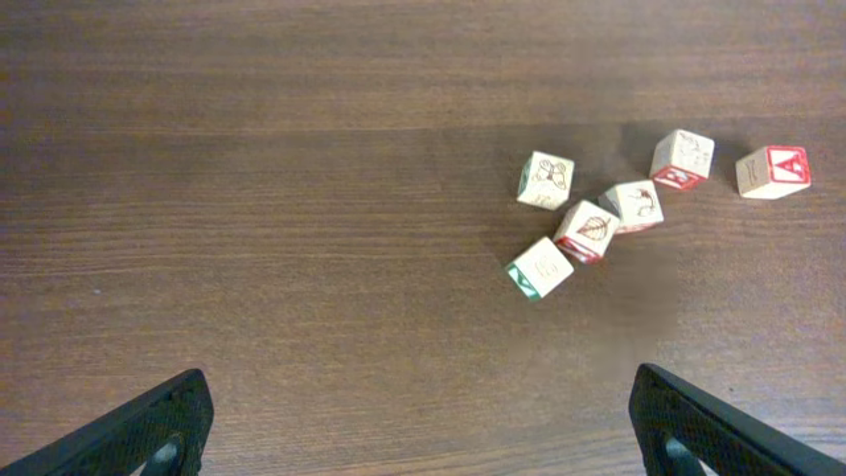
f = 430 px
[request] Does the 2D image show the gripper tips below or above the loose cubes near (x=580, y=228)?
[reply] below
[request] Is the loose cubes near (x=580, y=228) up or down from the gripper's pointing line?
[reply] down
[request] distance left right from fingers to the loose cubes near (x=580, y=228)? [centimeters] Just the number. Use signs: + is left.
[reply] -10.9
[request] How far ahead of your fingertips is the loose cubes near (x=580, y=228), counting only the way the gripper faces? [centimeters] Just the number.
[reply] 19.9
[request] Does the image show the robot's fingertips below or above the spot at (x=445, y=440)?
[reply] above
